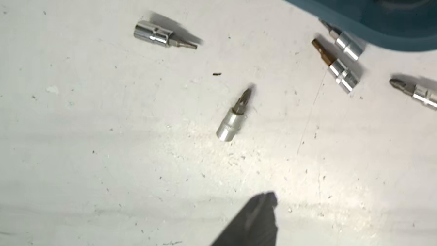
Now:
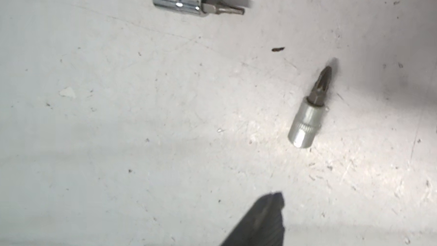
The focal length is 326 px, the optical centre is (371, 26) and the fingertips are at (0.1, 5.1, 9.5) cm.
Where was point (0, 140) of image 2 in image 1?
out of view
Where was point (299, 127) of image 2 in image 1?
[224, 127]
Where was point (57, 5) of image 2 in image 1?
[56, 25]
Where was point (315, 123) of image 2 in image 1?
[236, 125]
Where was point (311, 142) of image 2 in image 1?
[232, 139]
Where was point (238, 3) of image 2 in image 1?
[193, 40]
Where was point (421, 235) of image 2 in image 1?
[299, 206]
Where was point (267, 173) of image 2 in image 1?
[198, 159]
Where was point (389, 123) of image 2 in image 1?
[285, 129]
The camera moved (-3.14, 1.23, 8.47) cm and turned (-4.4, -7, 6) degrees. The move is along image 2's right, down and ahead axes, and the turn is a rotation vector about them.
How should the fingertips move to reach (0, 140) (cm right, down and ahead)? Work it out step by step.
Match in image 1: out of view, so can't triangulate
Depth by eye ~ 17.0 cm
Right of the camera ~ -19.5 cm
Down from the camera ~ 5.6 cm
Offset = (right, down, depth) - fingertips = (-19.5, 5.6, 17.0) - (0.1, 5.1, 9.5) = (-19.6, 0.5, 7.5) cm
Is that point where the fingertips would close? no
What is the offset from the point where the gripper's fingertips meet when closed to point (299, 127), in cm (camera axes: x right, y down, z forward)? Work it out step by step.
Match in image 1: (224, 127)
Lens distortion: small, but non-square pixels can throw off triangulation
Depth by eye ~ 13.7 cm
Right of the camera ~ -3.1 cm
Down from the camera ~ 3.9 cm
Offset = (right, down, depth) - fingertips = (-3.1, 3.9, 13.7) - (0.1, 5.1, 9.5) = (-3.2, -1.2, 4.2) cm
Is that point where the fingertips would close? no
